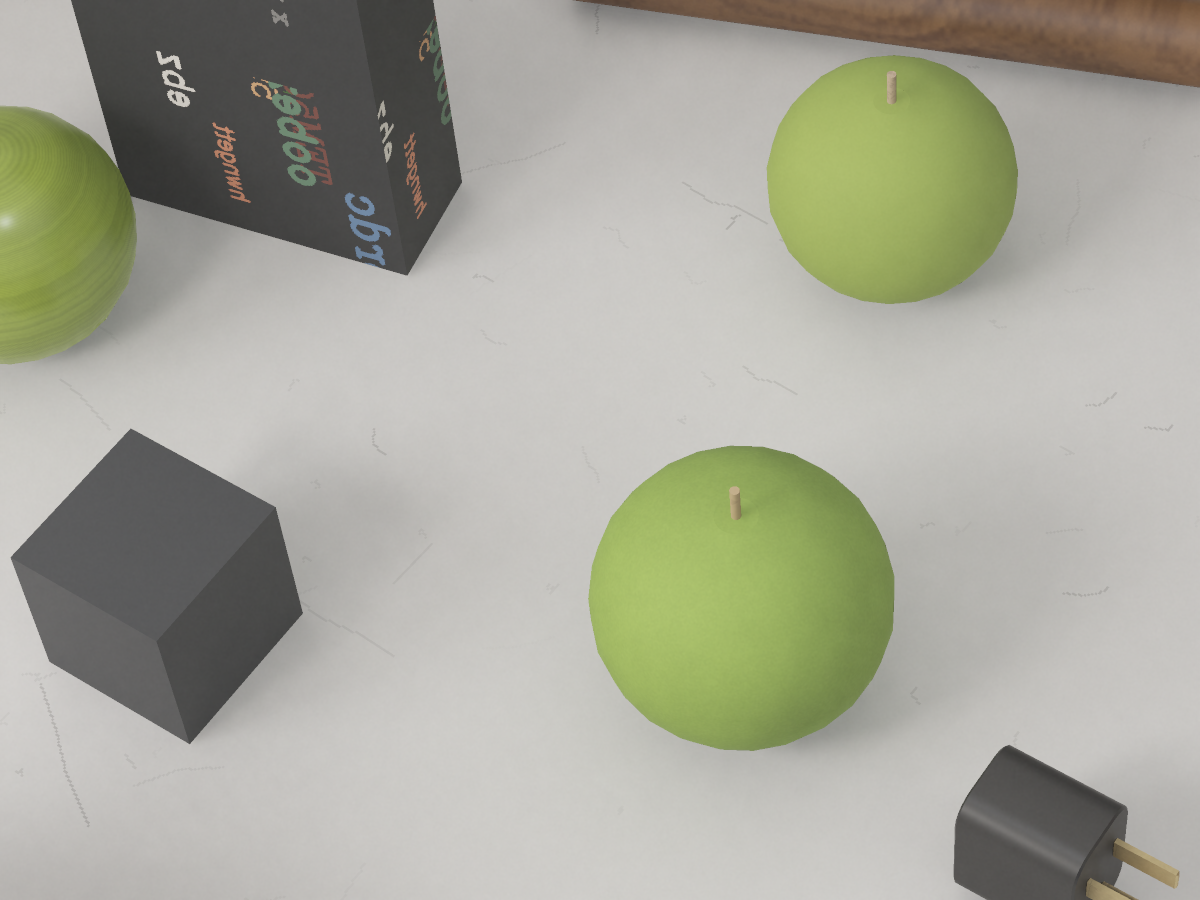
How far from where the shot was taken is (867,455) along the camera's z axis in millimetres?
884

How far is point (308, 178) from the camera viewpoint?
915 mm

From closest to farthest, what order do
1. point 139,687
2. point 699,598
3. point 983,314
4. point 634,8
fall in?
1. point 699,598
2. point 139,687
3. point 983,314
4. point 634,8

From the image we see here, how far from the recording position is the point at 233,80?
894mm

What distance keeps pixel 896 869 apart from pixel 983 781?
43 millimetres

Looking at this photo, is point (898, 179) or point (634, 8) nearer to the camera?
point (898, 179)

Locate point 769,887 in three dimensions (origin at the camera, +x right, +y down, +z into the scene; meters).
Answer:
(0.041, 0.107, 0.807)

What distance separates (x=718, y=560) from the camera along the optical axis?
78.4 centimetres

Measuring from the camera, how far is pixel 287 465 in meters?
0.896

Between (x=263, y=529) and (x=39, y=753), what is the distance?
0.278 feet

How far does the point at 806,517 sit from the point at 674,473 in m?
0.036

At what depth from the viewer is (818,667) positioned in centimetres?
78.7

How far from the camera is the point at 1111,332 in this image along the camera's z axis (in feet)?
2.963

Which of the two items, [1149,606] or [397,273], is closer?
[1149,606]

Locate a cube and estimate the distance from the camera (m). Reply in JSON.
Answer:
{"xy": [159, 584], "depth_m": 0.817}

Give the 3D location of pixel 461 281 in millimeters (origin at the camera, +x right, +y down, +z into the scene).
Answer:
(-39, -47, 931)

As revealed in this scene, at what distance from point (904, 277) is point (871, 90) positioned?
0.050 meters

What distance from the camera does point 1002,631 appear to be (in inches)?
33.36
